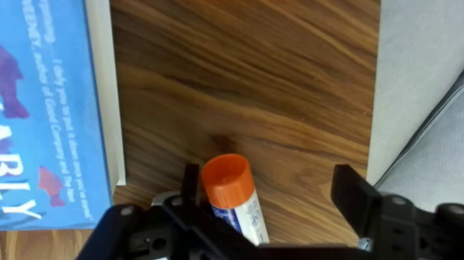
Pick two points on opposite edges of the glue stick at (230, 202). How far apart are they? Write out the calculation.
Real size ≈ 2.3 cm
Edges: (212, 207), (257, 195)
Apparent size = √((257 − 212)² + (207 − 195)²) = 47 px
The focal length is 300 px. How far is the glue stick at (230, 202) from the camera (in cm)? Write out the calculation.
Depth = focal length × real size / apparent size = 300 × 2.3 / 47 = 14.7 cm
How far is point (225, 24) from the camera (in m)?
0.127
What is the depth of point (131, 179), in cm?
16.5
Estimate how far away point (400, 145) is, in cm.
58.3
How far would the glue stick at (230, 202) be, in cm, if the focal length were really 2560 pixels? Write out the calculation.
Depth = focal length × real size / apparent size = 2560 × 2.3 / 47 = 125.3 cm
